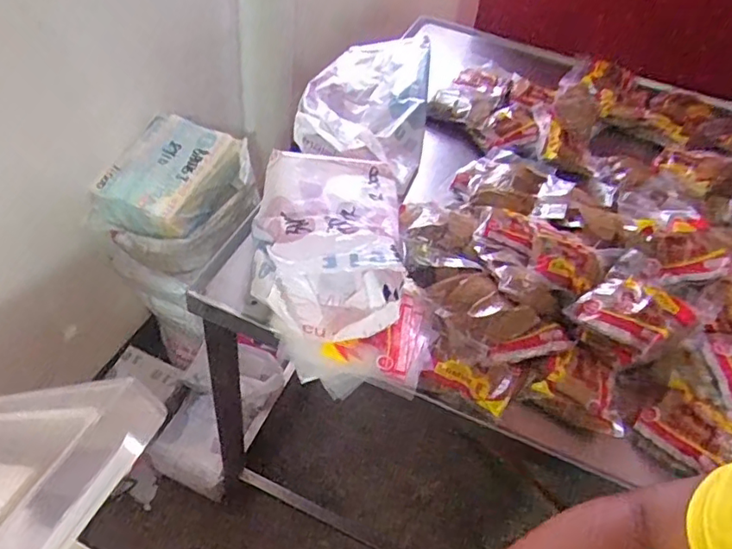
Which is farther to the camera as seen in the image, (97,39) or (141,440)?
(97,39)

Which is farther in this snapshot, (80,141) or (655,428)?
(80,141)

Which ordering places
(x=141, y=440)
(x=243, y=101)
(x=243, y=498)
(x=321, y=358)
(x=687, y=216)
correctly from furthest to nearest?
1. (x=243, y=101)
2. (x=243, y=498)
3. (x=687, y=216)
4. (x=321, y=358)
5. (x=141, y=440)

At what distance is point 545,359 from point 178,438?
93.5cm

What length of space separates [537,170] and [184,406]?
1.045 metres

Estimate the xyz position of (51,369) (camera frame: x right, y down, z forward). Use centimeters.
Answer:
(-77.2, 23.4, 134.4)

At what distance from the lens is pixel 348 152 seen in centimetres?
109.6

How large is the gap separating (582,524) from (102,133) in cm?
122.1

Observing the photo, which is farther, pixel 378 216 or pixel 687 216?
pixel 687 216

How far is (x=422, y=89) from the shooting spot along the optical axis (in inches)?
46.18

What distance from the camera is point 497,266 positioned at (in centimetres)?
83.6

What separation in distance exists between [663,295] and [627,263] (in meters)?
0.071

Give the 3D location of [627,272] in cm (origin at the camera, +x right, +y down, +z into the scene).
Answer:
(38.4, -0.3, 86.3)

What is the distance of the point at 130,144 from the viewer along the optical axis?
1.253m

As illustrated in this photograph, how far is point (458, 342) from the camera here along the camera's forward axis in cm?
78.4

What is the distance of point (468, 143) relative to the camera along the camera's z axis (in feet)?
3.880

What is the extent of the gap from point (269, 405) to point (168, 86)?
0.898m

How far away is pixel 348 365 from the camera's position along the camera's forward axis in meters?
0.733

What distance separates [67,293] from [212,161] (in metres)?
0.508

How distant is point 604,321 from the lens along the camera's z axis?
0.797 meters

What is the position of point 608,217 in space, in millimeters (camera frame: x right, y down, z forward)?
(398, -93, 959)

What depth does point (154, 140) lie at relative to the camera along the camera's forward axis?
1.253 metres

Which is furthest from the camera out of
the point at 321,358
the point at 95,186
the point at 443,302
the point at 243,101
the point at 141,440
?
the point at 243,101
